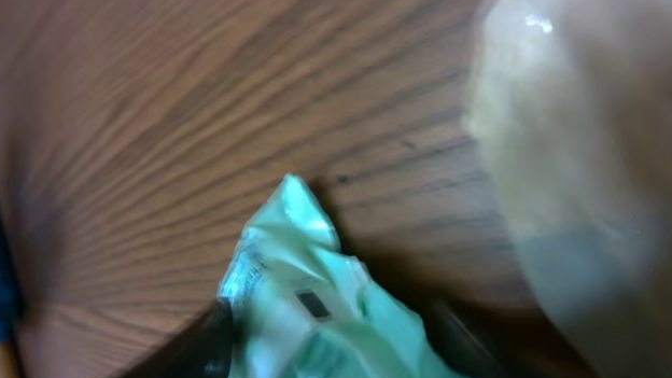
Prompt: How far is the spot at x=474, y=157 from me, looking through this camera?
A) 42 mm B) 19 mm C) 91 mm
Response: C

Prompt: quick check: the spot at x=666, y=102 or the spot at x=98, y=46 closer to cam?
A) the spot at x=666, y=102 B) the spot at x=98, y=46
Response: A

Prompt: Where along the depth axis is the spot at x=94, y=308, counting from the camera?
A) 231 mm B) 338 mm
Response: A

Prompt: In terms of distance to the camera, which is greater: the spot at x=243, y=276 or the spot at x=207, y=147?
A) the spot at x=207, y=147 B) the spot at x=243, y=276
Response: A

